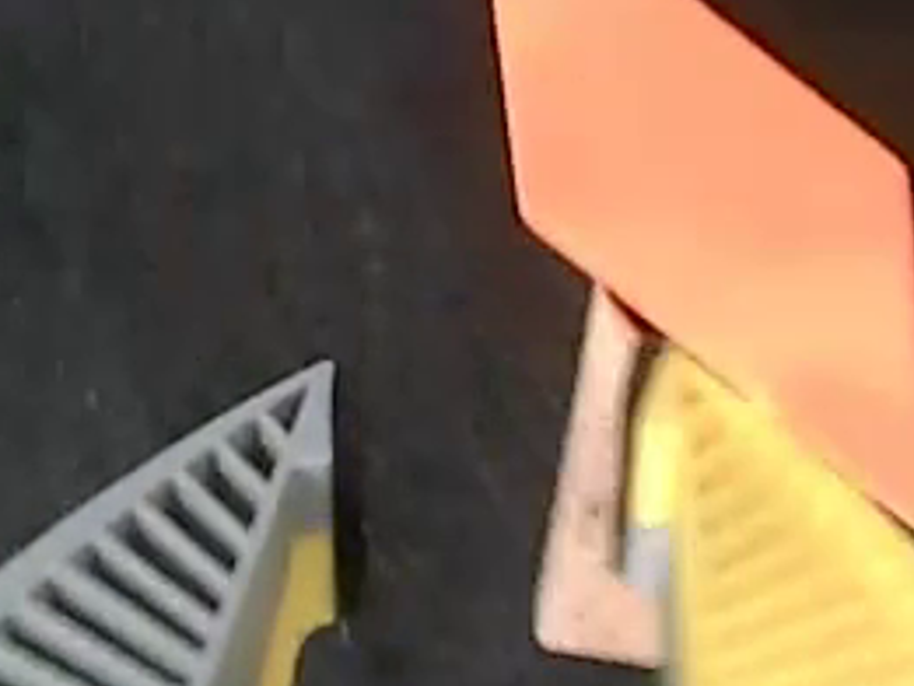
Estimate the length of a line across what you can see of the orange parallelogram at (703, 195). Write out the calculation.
Physical size ≈ 2.5 cm
Edge pixels: (620, 300), (797, 78)
Size in pixels = √((797 - 620)² + (300 - 78)²) = 284 px
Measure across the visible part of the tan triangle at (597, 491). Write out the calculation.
Physical size ≈ 3.5 cm
Edge pixels: (597, 288), (597, 659)
Size in pixels = 659 - 288 = 371 px
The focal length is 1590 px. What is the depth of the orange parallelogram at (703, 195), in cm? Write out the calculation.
Distance from the camera = focal length × physical size / size in pixels = 1590 × 2.5 / 284 = 14.0 cm
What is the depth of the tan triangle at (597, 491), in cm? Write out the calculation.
Distance from the camera = focal length × physical size / size in pixels = 1590 × 3.5 / 371 = 15.0 cm
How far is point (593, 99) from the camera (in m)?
0.141
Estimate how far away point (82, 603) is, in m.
0.100
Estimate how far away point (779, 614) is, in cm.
10.1
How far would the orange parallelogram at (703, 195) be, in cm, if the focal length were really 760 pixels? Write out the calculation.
Distance from the camera = focal length × physical size / size in pixels = 760 × 2.5 / 284 = 6.7 cm
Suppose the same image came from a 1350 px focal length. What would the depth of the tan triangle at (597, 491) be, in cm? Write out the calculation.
Distance from the camera = focal length × physical size / size in pixels = 1350 × 3.5 / 371 = 12.7 cm
